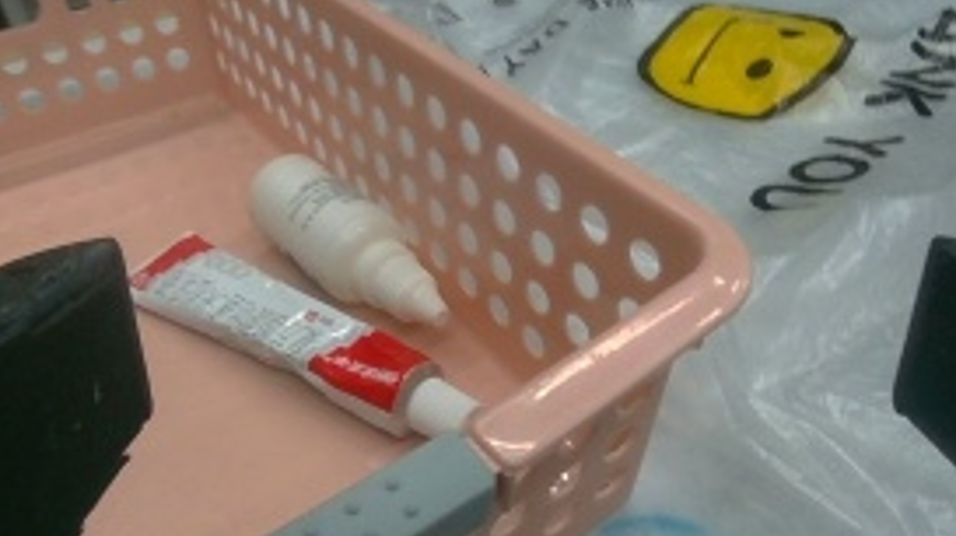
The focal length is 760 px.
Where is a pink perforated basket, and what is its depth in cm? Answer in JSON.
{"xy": [89, 124], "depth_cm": 31.2}
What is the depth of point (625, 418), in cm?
15.3
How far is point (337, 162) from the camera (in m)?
0.262
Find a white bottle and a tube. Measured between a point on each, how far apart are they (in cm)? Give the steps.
White bottle: at (316, 215), depth: about 23.0 cm
Tube: at (197, 285), depth: about 23.4 cm
Offset across the image: about 4.3 cm
Depth offset = 23.4 - 23.0 = 0.4 cm
Straight-line distance = sqrt(offset across the image^2 + depth offset^2) = sqrt(4.3^2 + 0.4^2) = 4.3 cm
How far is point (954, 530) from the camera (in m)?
0.185
